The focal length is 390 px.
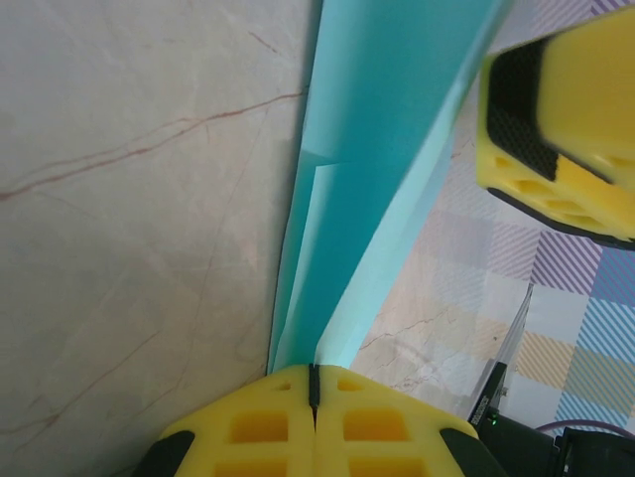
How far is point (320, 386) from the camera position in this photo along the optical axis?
0.08m

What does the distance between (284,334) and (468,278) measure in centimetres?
17.5

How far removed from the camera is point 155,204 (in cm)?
5.5

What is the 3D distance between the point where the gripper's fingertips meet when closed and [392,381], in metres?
0.07

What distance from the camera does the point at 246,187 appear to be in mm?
68

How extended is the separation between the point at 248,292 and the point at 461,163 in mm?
129

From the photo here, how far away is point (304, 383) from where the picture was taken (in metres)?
0.08

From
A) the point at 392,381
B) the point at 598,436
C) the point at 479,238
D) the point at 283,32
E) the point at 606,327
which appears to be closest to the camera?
the point at 283,32

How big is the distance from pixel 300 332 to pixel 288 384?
0.01m

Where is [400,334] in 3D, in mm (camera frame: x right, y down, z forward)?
(34, 37, 151)

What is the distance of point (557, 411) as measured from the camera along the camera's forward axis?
63.3 centimetres

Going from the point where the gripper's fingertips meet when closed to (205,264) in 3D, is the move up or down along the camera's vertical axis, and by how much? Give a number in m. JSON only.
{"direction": "up", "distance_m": 0.031}

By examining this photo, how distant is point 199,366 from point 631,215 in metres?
0.10

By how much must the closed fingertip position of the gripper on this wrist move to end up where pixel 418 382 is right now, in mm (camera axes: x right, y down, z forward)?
(51, 34, 96)

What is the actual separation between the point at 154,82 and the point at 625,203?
94 millimetres

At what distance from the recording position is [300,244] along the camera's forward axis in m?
0.08

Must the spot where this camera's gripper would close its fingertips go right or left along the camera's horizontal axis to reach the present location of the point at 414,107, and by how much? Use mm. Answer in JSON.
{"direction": "right", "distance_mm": 20}

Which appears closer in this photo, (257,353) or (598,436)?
(257,353)

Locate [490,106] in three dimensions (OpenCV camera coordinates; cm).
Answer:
(3.2, -2.4, 6.9)

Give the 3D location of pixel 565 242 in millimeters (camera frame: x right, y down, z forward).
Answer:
(376, 5, 573)

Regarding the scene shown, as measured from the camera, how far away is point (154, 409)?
6.2 cm

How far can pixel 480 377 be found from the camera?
0.36 metres

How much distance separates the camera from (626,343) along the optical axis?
0.56m

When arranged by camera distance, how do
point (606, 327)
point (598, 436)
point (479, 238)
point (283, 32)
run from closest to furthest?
point (283, 32)
point (479, 238)
point (598, 436)
point (606, 327)

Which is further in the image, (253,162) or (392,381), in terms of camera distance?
(392,381)

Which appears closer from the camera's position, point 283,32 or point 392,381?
point 283,32

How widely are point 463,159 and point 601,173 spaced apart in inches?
4.21
